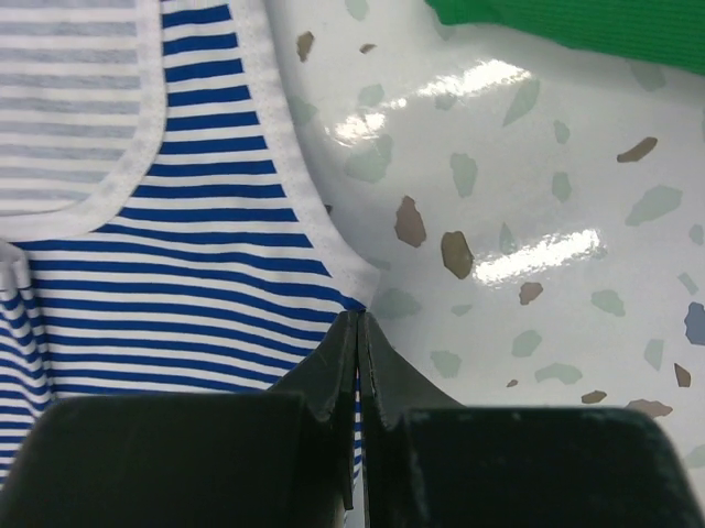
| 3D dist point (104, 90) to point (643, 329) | 23.9 cm |
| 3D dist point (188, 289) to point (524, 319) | 14.6 cm |
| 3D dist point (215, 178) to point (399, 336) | 10.2 cm |
